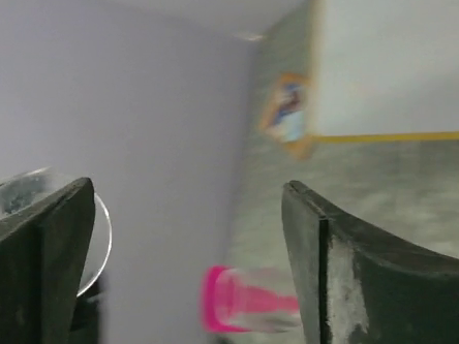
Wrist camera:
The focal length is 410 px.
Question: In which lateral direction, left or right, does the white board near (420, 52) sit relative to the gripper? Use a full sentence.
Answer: The white board near (420, 52) is positioned to the gripper's right.

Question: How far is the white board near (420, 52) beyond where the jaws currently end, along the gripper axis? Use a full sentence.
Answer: Along where the gripper points, the separation between its tips and the white board near (420, 52) is 222mm.

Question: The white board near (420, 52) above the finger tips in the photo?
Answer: Yes.

